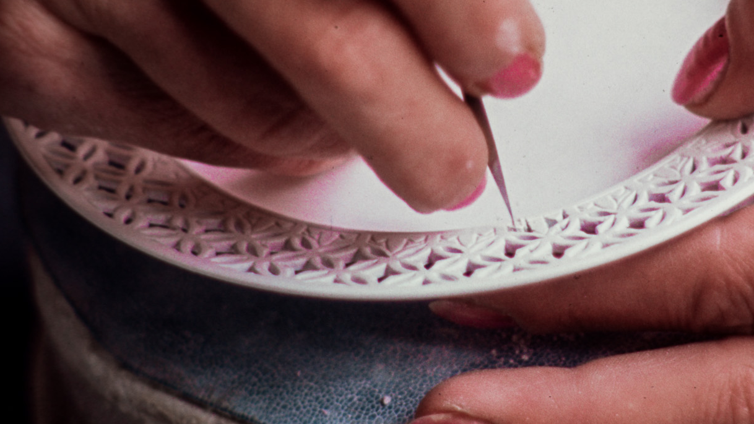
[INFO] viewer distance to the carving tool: 165 mm
